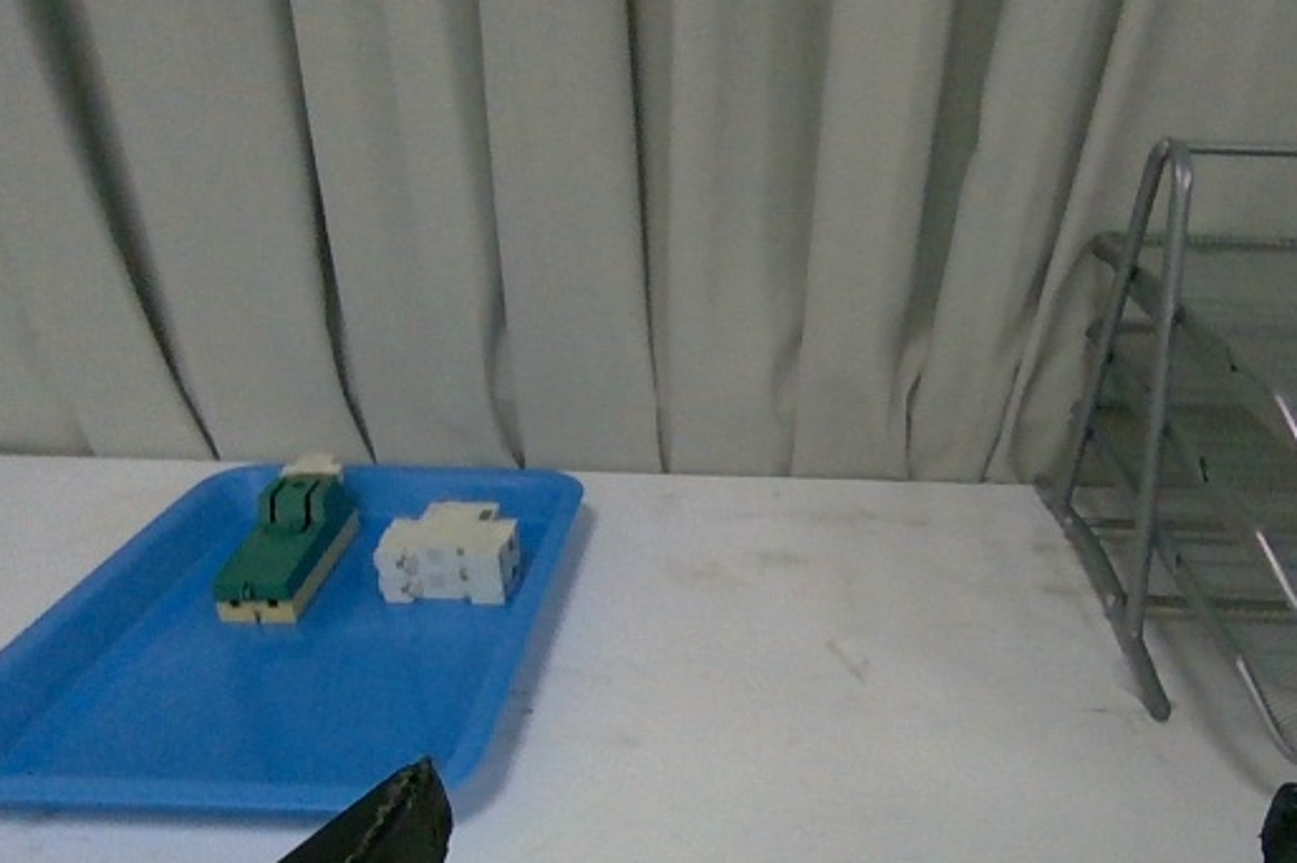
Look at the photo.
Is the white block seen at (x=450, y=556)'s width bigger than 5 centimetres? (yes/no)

yes

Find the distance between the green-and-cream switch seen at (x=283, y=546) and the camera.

60.9 centimetres

